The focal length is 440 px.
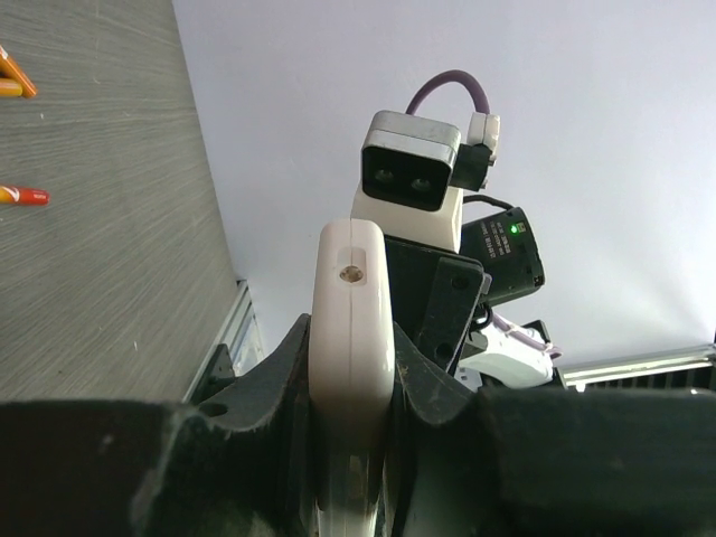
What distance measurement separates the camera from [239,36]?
65.6cm

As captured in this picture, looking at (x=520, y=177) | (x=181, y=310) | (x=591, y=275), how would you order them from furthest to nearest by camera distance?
(x=591, y=275) > (x=520, y=177) > (x=181, y=310)

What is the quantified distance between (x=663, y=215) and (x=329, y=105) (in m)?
0.643

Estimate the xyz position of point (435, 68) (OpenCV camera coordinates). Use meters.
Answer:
(0.123, -0.323, 0.698)

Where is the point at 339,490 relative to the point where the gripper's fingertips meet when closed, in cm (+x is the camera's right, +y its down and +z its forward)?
(-0.1, 3.0, -5.4)

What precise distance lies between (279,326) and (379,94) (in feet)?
1.469

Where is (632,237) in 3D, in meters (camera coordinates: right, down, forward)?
(0.514, -0.062, 0.817)

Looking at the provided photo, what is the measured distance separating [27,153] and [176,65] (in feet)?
1.216

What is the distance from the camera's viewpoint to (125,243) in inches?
15.40

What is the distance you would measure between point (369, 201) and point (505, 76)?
60.8cm

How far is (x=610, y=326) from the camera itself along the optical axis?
880 mm

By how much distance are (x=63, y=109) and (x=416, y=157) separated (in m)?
0.289

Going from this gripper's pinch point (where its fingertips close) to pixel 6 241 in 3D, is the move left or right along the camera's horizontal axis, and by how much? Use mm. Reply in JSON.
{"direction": "left", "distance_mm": 204}

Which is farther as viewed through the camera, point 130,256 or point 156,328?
point 156,328

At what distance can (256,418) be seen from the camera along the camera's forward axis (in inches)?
2.74

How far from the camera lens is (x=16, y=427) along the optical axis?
0.033 meters

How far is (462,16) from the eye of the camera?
67.7cm

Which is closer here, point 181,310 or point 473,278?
point 473,278

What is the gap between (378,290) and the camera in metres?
0.093

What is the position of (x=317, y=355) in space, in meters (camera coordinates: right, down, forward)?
(-0.008, 0.016, 0.081)

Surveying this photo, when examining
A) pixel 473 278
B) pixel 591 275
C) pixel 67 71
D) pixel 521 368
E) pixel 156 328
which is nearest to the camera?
pixel 473 278

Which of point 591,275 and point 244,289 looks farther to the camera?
point 591,275

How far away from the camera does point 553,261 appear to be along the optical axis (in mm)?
821

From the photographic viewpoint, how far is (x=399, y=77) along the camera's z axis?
69.7 centimetres

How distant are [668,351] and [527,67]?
657 mm

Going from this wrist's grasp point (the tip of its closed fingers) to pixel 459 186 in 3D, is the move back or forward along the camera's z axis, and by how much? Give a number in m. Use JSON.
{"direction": "forward", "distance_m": 0.059}

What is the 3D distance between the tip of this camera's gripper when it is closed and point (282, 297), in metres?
0.675
